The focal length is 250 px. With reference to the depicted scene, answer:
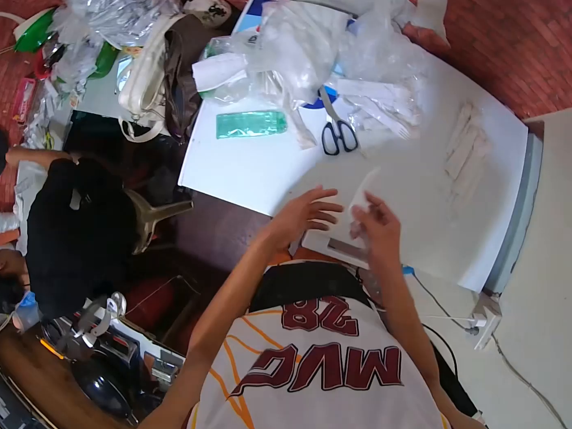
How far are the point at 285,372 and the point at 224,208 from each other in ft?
4.212

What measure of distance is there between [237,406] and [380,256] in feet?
0.971

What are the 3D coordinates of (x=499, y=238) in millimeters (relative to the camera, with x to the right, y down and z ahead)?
(657, 63, 557)

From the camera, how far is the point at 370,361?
0.267 m

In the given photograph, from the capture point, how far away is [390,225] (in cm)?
40.1

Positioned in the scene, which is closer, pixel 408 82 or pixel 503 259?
pixel 408 82

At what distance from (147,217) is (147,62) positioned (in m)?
0.752

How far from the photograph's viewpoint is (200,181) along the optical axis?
0.591 metres

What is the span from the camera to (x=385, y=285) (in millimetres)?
371

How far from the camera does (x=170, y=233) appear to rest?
1.446m

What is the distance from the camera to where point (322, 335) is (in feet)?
1.045

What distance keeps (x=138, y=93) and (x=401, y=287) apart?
72.6cm

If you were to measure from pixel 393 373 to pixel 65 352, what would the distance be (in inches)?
54.10

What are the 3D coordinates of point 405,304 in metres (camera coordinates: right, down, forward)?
(0.198, 0.145, 0.360)

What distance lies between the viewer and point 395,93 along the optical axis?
0.474m

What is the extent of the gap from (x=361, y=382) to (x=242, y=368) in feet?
0.471

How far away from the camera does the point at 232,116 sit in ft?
1.815

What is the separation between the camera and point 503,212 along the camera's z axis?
0.544 m

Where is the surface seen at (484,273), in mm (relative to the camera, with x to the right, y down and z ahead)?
(627, 175, 586)
